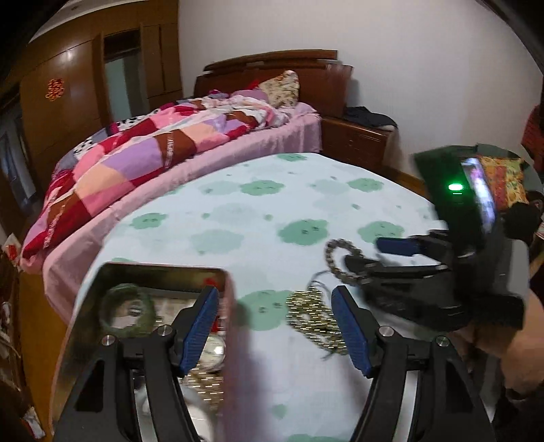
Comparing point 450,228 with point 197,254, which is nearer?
point 450,228

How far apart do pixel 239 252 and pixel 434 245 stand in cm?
21.1

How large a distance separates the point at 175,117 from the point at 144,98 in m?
2.233

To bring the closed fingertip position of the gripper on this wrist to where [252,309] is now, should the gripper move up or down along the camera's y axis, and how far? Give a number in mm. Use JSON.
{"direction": "down", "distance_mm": 38}

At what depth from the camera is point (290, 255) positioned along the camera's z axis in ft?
0.786

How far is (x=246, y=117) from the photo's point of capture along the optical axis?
112.0 cm

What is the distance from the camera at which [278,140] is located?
115.3 cm

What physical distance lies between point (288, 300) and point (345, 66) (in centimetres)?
180.1

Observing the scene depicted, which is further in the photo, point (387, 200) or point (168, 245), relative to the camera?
point (387, 200)

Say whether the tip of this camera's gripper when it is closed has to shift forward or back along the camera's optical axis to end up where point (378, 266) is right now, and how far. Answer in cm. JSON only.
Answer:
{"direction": "forward", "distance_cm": 2.4}

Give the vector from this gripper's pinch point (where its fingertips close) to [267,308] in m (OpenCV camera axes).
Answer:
(-0.006, 0.036, 0.061)

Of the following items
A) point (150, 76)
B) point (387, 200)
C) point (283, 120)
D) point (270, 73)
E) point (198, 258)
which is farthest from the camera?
point (150, 76)

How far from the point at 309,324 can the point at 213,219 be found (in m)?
0.191

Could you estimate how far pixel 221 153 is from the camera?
91.7 centimetres

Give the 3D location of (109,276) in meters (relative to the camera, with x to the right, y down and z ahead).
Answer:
(-0.176, 0.045, 0.169)

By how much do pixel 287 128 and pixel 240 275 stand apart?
4.091ft

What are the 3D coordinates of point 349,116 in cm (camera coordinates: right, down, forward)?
(58.1, -91.6, 136.8)

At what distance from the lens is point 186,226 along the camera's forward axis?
275 millimetres

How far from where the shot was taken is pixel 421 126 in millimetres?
1214

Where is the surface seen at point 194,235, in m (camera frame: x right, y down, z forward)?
(-0.105, 0.001, 0.263)

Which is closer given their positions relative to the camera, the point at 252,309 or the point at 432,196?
the point at 432,196

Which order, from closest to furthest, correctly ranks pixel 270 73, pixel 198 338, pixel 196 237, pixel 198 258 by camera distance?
pixel 198 338
pixel 198 258
pixel 196 237
pixel 270 73

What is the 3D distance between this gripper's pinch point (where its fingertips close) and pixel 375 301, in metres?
0.073

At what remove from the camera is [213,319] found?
0.103m

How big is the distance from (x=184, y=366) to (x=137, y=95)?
3.751 metres

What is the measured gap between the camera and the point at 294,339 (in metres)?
0.167

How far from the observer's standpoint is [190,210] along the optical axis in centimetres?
30.1
